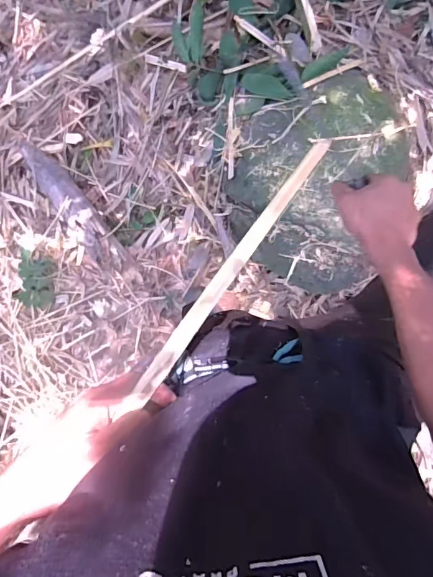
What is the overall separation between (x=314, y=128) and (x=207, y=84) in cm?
34.9

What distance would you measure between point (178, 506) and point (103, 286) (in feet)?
4.153

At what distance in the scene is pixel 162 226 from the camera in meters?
1.392

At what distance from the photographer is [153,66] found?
126.3 centimetres

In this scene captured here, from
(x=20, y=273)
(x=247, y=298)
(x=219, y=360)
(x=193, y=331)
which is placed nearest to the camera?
(x=193, y=331)

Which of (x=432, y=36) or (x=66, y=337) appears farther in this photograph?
(x=66, y=337)

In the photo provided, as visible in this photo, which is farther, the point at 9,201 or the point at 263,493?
the point at 9,201

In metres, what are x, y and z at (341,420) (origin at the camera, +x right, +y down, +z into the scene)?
(0.098, 0.102, 0.355)

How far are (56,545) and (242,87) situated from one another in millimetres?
1092

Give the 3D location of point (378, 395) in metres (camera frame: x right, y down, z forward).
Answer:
(0.183, 0.118, 0.506)

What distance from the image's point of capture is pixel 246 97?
1098 mm

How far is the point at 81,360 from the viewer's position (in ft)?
4.994

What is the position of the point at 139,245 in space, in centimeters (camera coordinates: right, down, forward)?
(-24.7, -14.4, 142.0)

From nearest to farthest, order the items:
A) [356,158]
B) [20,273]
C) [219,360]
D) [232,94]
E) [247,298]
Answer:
[219,360]
[356,158]
[232,94]
[247,298]
[20,273]

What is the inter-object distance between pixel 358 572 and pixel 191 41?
1.163 m

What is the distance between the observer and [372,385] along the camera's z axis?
51.0 cm

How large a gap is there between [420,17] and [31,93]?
134.9 cm

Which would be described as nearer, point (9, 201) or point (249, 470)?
point (249, 470)

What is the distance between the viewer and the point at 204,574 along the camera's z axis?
0.206m

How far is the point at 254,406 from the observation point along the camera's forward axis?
13.83 inches

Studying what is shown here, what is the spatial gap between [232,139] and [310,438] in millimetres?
940

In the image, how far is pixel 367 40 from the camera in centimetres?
108.6

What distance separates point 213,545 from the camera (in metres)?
0.219
